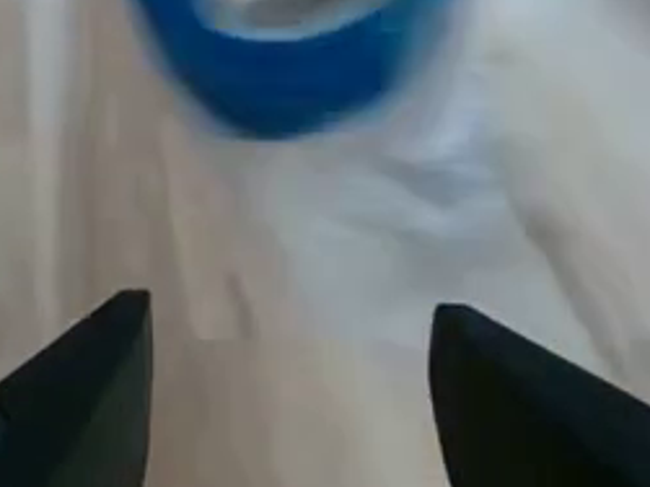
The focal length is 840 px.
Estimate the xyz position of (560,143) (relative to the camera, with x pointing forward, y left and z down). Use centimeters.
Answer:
(36.7, -9.8, -4.3)

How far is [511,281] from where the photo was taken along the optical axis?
299mm

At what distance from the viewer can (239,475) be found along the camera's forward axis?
21.6cm

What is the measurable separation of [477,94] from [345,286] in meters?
0.143

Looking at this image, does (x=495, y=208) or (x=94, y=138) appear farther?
(x=495, y=208)

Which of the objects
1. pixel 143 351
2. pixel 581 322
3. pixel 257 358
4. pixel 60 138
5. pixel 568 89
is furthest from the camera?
pixel 568 89

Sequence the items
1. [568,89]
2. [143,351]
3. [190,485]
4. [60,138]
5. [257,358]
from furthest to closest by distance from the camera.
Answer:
1. [568,89]
2. [60,138]
3. [257,358]
4. [190,485]
5. [143,351]

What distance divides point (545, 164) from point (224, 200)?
0.474 ft

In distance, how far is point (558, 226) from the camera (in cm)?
32.8

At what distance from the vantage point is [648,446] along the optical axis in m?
0.074

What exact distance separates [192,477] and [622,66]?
12.66 inches

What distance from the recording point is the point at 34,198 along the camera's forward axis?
25.2 centimetres

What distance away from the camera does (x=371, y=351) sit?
258 mm

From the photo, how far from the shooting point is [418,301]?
278 millimetres

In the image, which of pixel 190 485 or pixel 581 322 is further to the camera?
pixel 581 322

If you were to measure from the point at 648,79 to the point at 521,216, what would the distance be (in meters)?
0.155

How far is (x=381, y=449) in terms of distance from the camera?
0.776 ft

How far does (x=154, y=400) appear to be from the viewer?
0.726 ft

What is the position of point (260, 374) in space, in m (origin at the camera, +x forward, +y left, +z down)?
(0.238, 0.019, 0.037)

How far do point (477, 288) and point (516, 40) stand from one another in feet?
0.580

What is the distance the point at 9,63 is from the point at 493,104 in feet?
0.668

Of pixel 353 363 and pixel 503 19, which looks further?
pixel 503 19

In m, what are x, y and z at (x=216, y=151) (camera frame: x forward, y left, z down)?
(0.293, 0.039, -0.033)
